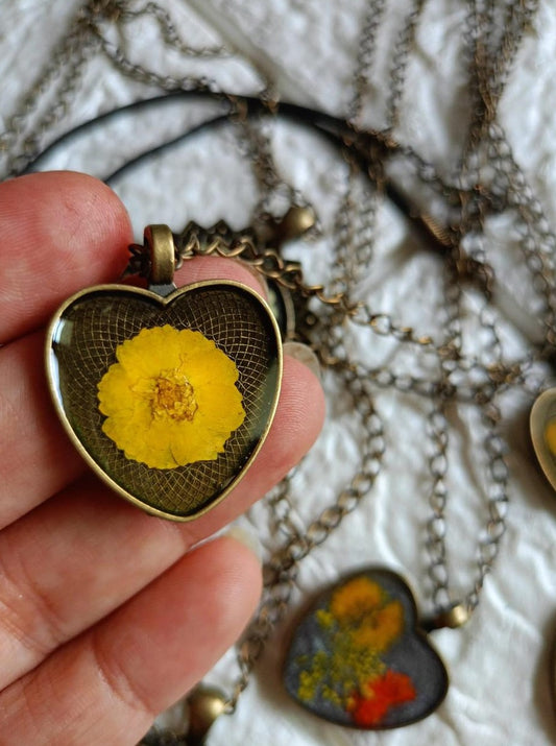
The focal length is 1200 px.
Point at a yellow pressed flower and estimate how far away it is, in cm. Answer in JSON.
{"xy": [170, 398], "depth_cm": 13.8}
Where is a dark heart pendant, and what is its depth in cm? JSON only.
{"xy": [166, 387], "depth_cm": 13.8}
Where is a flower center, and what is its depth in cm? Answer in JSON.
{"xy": [173, 396], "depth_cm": 13.8}
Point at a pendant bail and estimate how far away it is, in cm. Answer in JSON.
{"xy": [161, 258], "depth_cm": 13.7}
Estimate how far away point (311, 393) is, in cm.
14.7
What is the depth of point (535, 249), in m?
0.170
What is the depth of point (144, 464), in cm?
13.7
